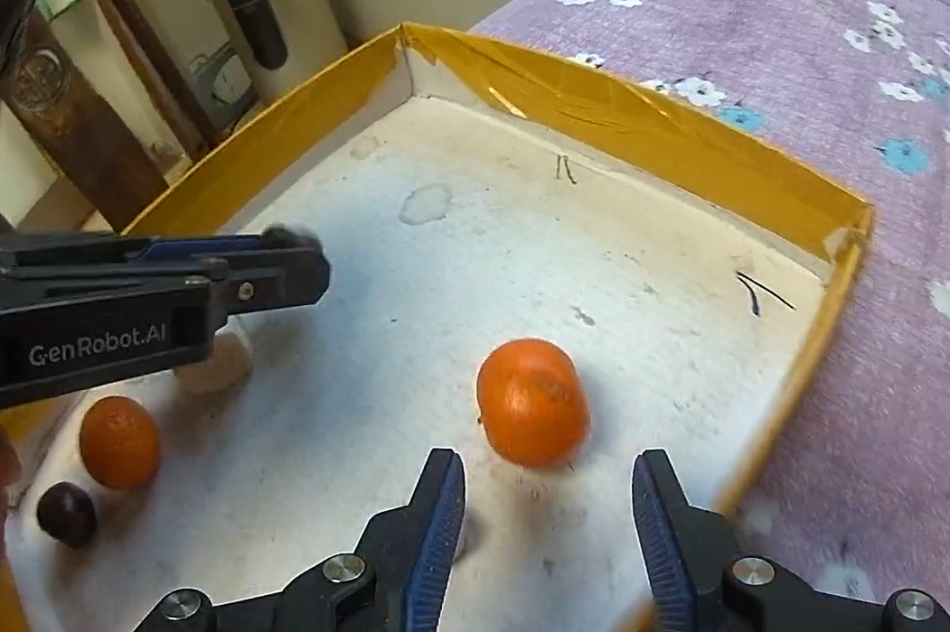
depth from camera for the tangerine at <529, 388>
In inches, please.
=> ~5.5 inches
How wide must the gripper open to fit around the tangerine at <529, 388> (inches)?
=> ~1.1 inches
